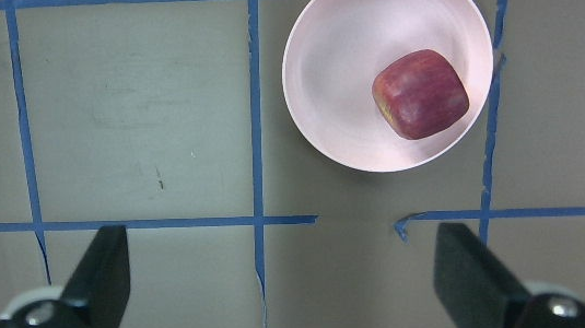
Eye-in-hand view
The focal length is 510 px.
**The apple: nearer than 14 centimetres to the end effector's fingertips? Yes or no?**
No.

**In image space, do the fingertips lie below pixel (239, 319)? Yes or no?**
No.

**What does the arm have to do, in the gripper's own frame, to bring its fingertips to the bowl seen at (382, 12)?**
Right: 11.0 centimetres, then up: 6.3 centimetres, then forward: 34.4 centimetres.

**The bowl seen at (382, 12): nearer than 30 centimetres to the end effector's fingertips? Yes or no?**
No.

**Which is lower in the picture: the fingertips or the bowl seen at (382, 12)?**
The fingertips.

